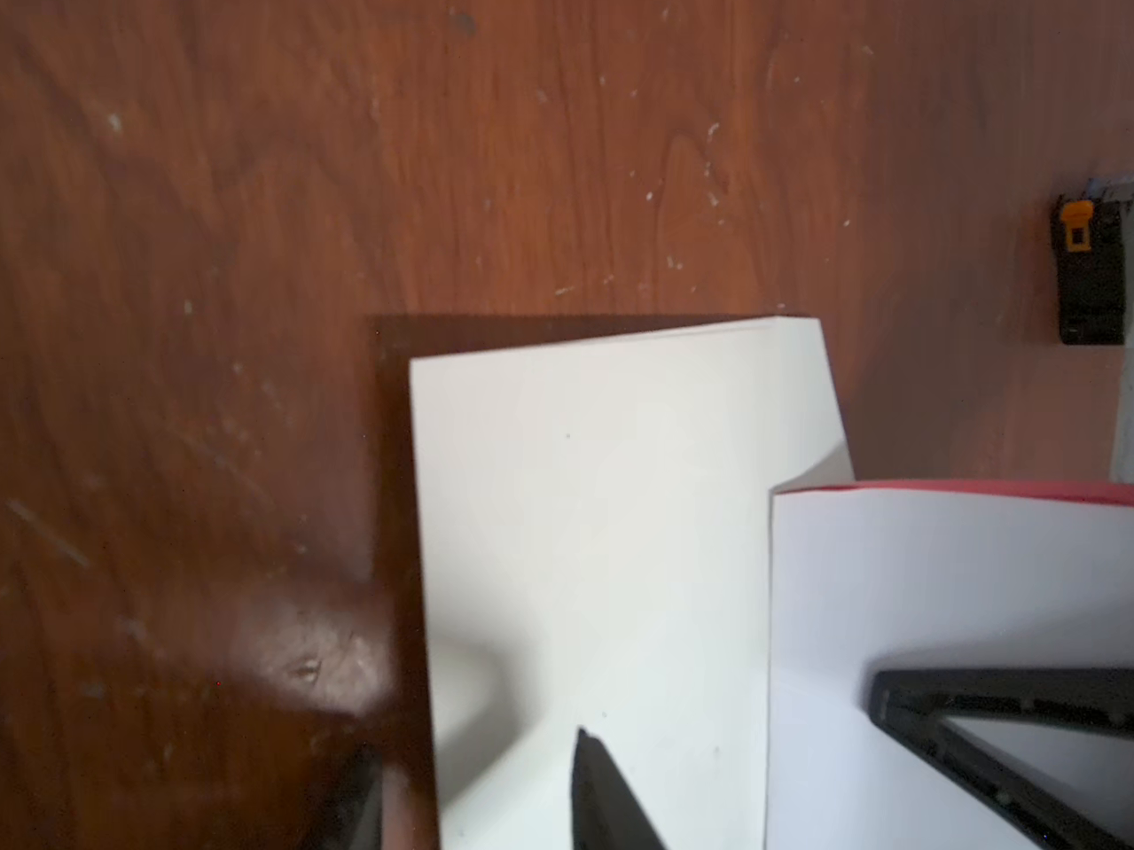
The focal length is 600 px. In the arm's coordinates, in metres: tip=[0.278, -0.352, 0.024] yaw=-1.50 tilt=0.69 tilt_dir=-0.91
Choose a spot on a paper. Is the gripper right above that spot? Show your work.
Paper: pixel (594, 518)
Going straight down, the gripper lands at: (440, 739)
Error right in the image: about 0.035 m
Error up in the image: about 0.031 m
Image right, in the arm's axes = (cos(yaw), sin(yaw)) = (cos(-1.50), sin(-1.50)) = (0.071, -0.997)
Image up, in the arm's axes = (-sin(yaw), cos(yaw)) = (0.997, 0.071)
Move = error right * image right + error up * image up = 0.035 * (0.071, -0.997) + 0.031 * (0.997, 0.071) = (0.033, -0.033) m
Goal = tip + move = (0.278, -0.352) + (0.033, -0.033) = (0.311, -0.385) m
Distance to move = sqrt(0.033^2 + (-0.033)^2) = 0.047 m
Lined up (within 0.02 m)? 0.047 >= 0.02, so no
